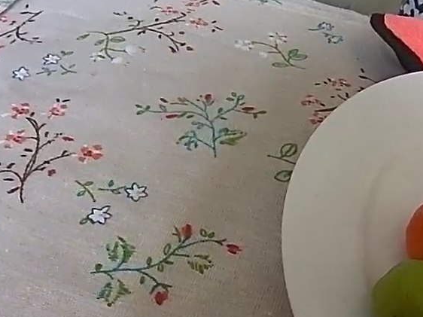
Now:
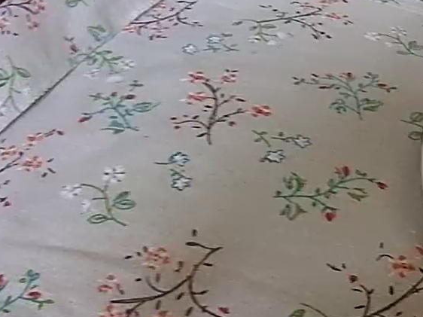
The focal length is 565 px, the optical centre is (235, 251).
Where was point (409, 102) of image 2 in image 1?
[281, 130]
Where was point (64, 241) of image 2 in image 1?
out of view
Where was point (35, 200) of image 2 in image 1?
out of view
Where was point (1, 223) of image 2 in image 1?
out of view
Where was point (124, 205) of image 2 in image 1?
out of view
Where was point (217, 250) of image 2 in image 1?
out of view
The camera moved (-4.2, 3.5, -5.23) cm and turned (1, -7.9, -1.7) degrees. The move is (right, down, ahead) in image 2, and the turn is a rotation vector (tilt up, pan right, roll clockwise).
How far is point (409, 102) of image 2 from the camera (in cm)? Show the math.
Same point in image 1: (281, 130)
Lens distortion: too large to triangulate
Estimated depth ≈ 30.5 cm
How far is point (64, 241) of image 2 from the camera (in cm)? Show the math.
Same point in image 1: out of view, so can't triangulate
Estimated depth ≈ 24.1 cm
